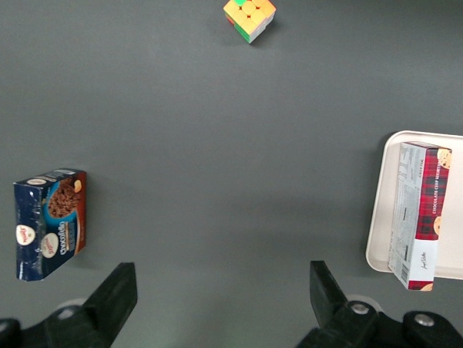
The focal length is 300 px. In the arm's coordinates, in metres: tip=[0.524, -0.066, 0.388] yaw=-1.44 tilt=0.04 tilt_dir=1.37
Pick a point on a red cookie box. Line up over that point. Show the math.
Red cookie box: pixel (419, 213)
Spot straight below the gripper: (242, 163)
Offset right in the image: about 0.279 m
Offset up in the image: about -0.069 m
Image right, in the arm's axes = (cos(yaw), sin(yaw)) = (cos(-1.44), sin(-1.44)) = (0.130, -0.991)
Image up, in the arm's axes = (-sin(yaw), cos(yaw)) = (0.991, 0.130)
Move = offset right * image right + offset up * image up = 0.279 * (0.130, -0.991) + (-0.069) * (0.991, 0.130) = (-0.032, -0.285) m
New position = tip + move = (0.524, -0.066) + (-0.032, -0.285) = (0.492, -0.351) m
Distance to move = sqrt((-0.032)^2 + (-0.285)^2) = 0.287 m
Lined up to begin with (within 0.02 m)? 0.287 >= 0.02, so no
